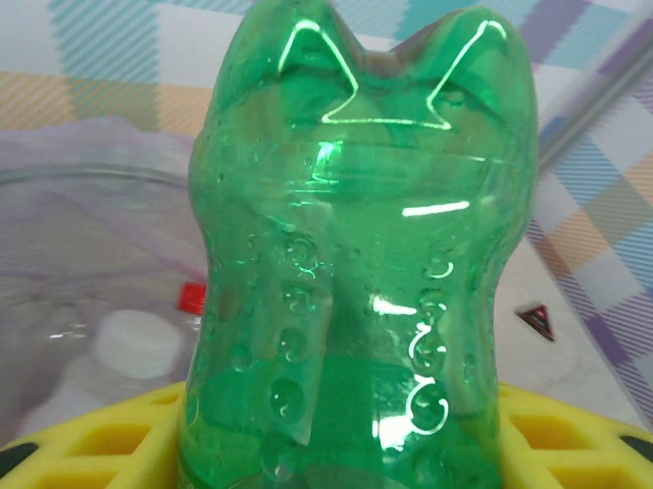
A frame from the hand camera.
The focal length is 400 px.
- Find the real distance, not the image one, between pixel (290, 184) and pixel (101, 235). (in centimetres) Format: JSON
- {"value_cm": 23.6}
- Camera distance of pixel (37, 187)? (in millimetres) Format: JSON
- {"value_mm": 221}
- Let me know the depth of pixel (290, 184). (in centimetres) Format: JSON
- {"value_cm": 6.8}
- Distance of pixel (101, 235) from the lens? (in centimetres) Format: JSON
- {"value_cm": 25.9}
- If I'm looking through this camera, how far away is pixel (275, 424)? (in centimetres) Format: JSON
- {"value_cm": 5.8}
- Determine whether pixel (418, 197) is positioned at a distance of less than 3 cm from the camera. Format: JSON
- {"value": false}
